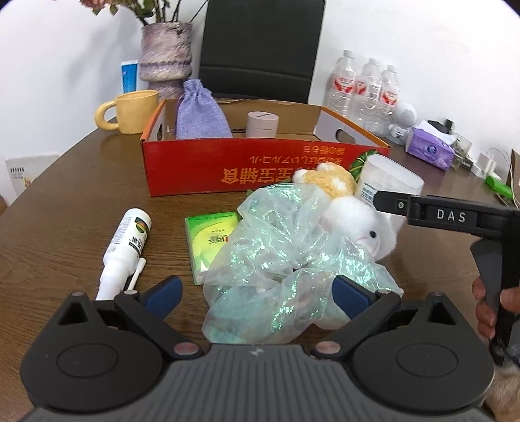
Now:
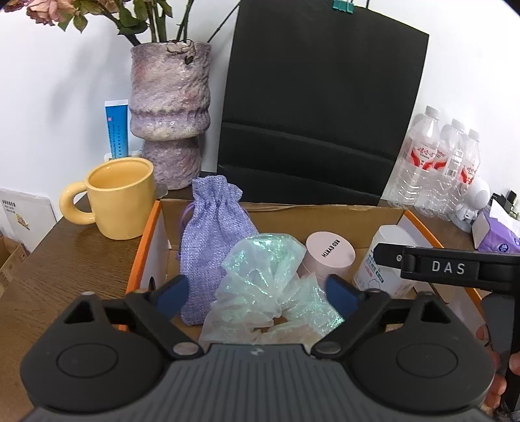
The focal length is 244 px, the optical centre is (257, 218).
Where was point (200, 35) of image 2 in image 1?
[185, 18]
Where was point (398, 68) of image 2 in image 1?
[305, 24]
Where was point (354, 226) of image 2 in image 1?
[284, 115]
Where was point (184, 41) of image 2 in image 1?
[176, 21]
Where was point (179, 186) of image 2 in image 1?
hidden
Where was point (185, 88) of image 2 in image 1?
[177, 48]
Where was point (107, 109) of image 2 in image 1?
[123, 66]
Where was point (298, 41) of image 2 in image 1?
[242, 16]
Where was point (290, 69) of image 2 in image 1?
[238, 32]
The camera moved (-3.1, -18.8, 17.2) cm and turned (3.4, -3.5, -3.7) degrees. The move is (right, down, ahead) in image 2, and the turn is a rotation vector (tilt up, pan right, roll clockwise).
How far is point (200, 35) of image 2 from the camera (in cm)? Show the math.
Same point in image 1: (185, 18)
Lens distortion: too large to triangulate
Depth ≈ 32.3 cm
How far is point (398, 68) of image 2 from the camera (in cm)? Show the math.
Same point in image 1: (305, 24)
Lens distortion: too large to triangulate
Depth ≈ 23.0 cm
